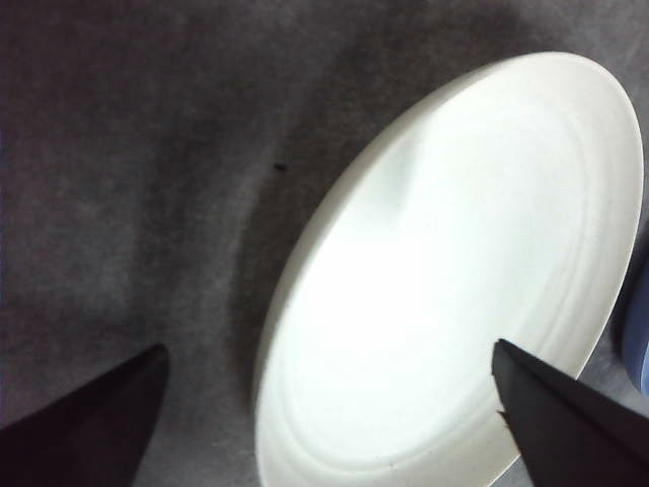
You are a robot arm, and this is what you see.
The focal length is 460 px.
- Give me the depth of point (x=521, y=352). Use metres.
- roughly 0.112 m
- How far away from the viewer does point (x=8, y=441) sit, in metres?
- roughly 0.077 m
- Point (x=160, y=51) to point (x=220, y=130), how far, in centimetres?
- roughly 2.2 cm
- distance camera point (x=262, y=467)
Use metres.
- roughly 0.136 m
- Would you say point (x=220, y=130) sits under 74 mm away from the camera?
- no
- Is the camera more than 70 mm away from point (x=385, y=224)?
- yes
